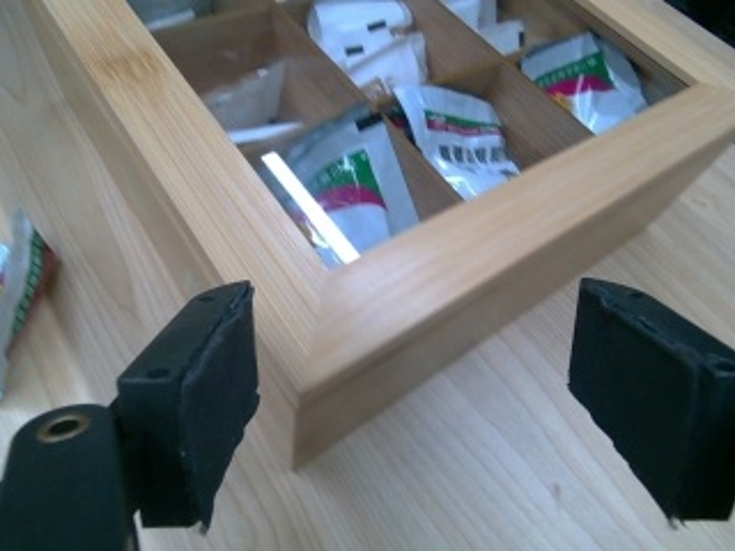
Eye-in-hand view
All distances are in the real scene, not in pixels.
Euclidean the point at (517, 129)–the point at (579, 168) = 6 cm.
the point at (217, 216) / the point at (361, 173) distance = 6 cm.
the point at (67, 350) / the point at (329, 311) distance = 13 cm.
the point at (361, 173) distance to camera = 17 cm.
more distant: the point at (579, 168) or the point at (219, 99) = The point at (219, 99).
